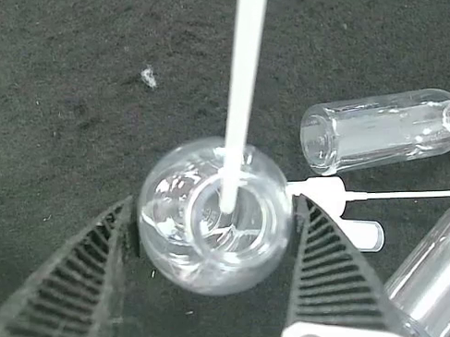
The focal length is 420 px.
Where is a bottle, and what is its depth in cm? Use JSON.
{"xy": [375, 130], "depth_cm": 23.7}
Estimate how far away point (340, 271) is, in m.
0.101
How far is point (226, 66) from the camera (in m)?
0.273
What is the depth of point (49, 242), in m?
0.226
